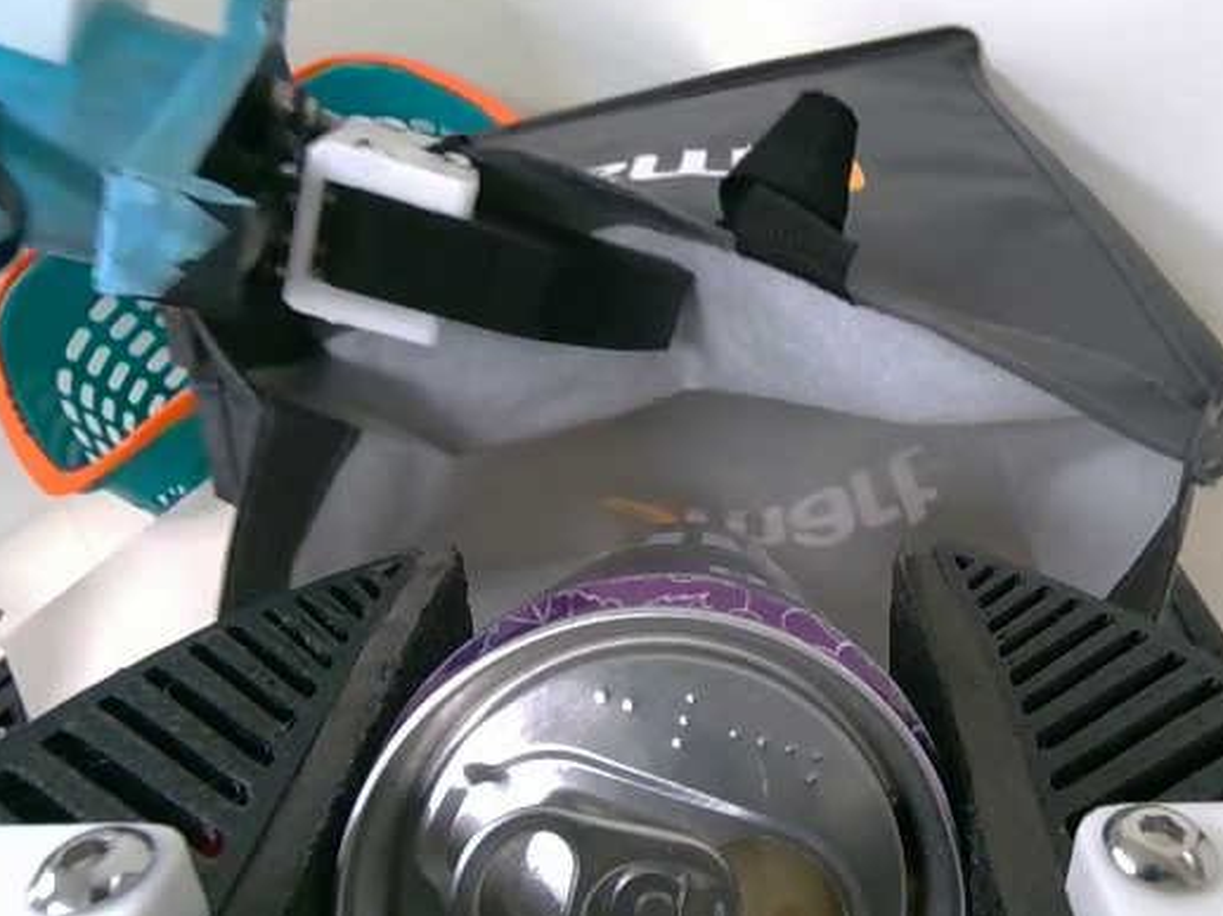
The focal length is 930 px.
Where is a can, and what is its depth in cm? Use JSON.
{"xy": [649, 843], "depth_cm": 7.5}
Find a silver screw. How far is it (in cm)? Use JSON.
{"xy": [1155, 843], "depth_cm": 6.2}
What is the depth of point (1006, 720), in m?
0.084
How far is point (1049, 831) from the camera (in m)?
0.072
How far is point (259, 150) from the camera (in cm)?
19.2
